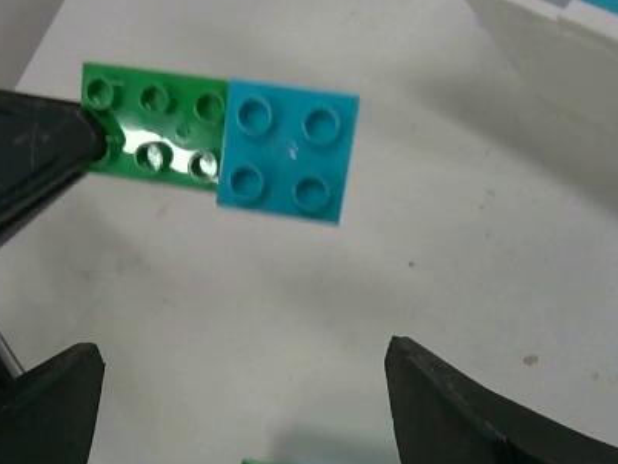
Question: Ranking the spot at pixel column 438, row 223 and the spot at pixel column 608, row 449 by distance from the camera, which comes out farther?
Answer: the spot at pixel column 438, row 223

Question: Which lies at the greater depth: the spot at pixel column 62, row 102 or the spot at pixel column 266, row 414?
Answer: the spot at pixel column 266, row 414

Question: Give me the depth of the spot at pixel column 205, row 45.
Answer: approximately 43.3 centimeters

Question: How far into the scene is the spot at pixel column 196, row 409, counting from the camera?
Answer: approximately 33.5 centimeters

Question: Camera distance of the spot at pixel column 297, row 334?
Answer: approximately 31.6 centimeters

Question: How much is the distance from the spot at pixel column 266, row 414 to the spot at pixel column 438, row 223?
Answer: approximately 13.0 centimeters

